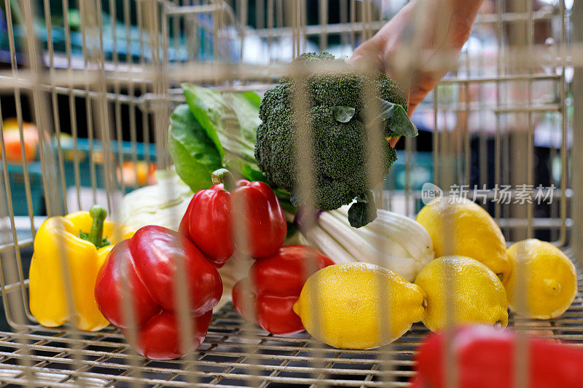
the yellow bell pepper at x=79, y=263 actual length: 4.2 in
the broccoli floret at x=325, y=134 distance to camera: 20.2 in
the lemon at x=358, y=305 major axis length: 3.7 in
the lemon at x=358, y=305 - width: 2.5 in
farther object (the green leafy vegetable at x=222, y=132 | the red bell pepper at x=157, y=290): the green leafy vegetable
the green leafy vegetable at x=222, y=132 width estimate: 3.5 in
